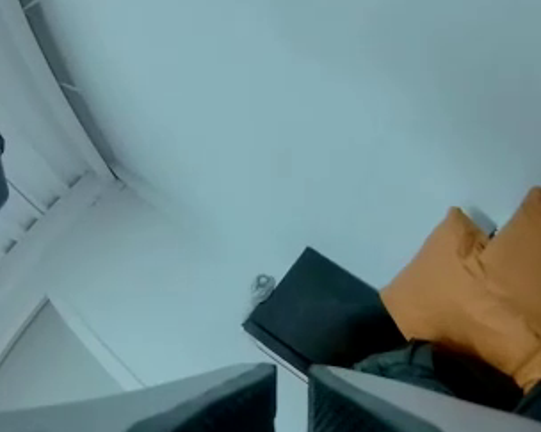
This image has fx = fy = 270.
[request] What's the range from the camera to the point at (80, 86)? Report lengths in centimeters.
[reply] 172 centimetres
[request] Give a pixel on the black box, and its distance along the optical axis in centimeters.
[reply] (321, 303), 112 centimetres
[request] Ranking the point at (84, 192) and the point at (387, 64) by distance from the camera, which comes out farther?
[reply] The point at (84, 192)
